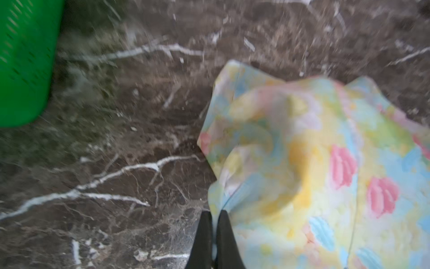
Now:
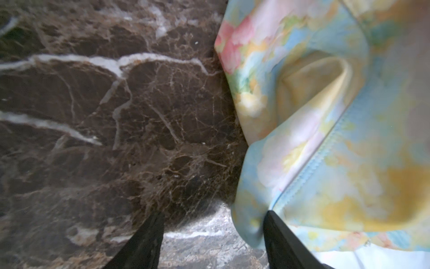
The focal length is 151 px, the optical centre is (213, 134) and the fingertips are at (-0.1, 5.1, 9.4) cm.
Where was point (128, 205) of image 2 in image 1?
[162, 237]
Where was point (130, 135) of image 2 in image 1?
[163, 199]
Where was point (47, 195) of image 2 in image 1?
[126, 233]
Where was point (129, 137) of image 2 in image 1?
[162, 200]
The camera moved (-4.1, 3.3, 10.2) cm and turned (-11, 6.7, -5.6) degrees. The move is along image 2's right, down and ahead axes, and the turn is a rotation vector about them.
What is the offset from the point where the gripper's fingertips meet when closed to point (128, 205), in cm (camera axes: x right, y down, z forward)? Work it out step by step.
Same point in image 1: (162, 237)
Lens distortion: small
With the camera's turn undone = (162, 237) rotated by (11, -6.7, 5.6) degrees = (140, 197)
Disparity in x = 140 − 128 = 12 px
Pixels from centre = 140 − 213 = -73 px
Depth = (focal length × move right − pixels from centre × move ahead) ÷ disparity = (151 × (-4.1) − (-73) × 10.2) ÷ 12 = (-619.1 − (-744.6)) ÷ 12 = 125.5 ÷ 12 = 10.5 cm
Right of the camera ≈ -5.9 cm
Down from the camera ≈ 4.6 cm
From the fingertips = (right, down, depth) − fingertips = (-5.9, 4.6, 10.5) − (-0.1, 5.1, 9.4) = (-5.8, -0.5, 1.1) cm
Between the fingers? no
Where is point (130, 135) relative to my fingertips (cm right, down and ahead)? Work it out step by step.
Same point in image 1: (163, 199)
Lens distortion: small, but non-square pixels can throw off triangulation
Estimated depth ≈ 10.1 cm
Right of the camera = (x − centre x) × depth ÷ focal length = (130 − 213) × 10.1 ÷ 151 = -5.6 cm
Down from the camera = (y − centre y) × depth ÷ focal length = (135 − 134) × 10.1 ÷ 151 = 0.1 cm
From the fingertips = (right, down, depth) − fingertips = (-5.6, 0.1, 10.1) − (-0.1, 5.1, 9.4) = (-5.5, -5.0, 0.7) cm
Between the fingers? no
